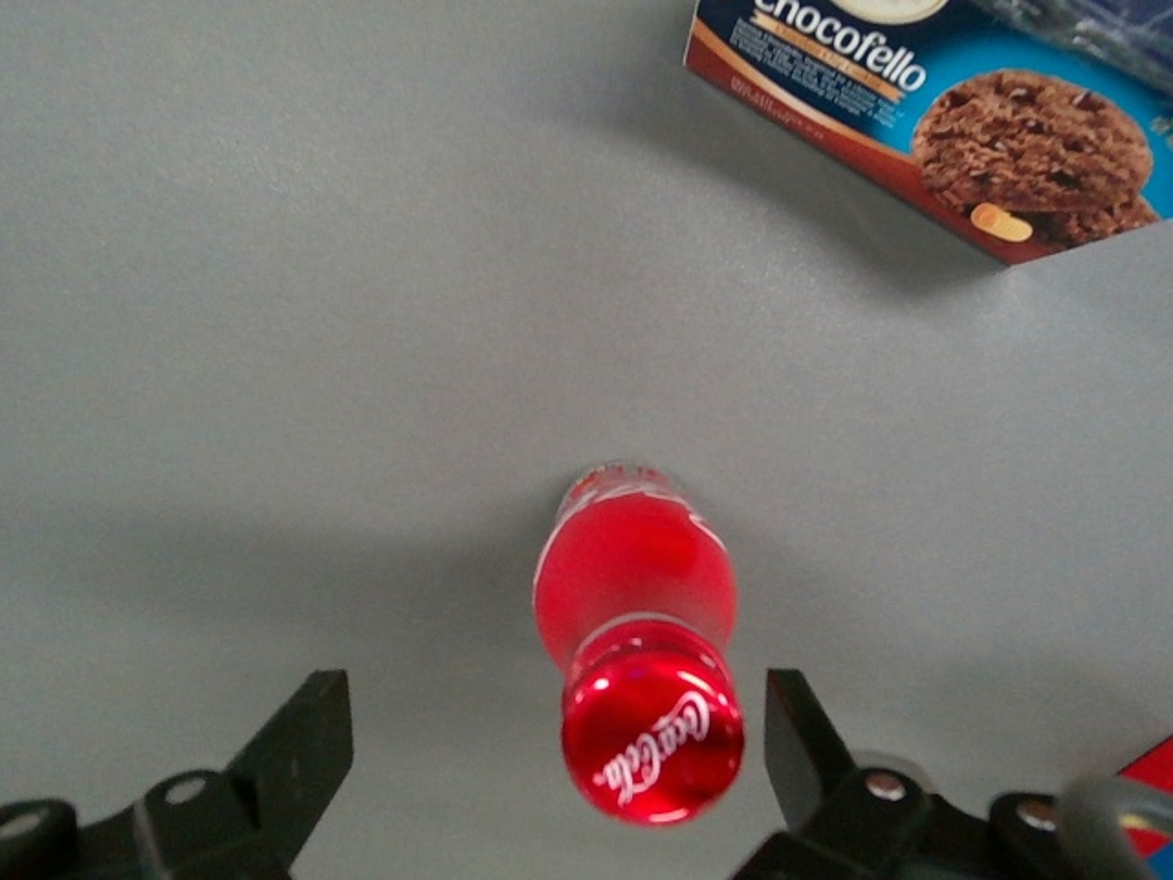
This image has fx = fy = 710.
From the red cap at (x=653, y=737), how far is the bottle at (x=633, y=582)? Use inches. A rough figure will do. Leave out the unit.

2

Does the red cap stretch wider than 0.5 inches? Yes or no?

Yes

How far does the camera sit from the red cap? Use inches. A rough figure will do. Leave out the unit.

4

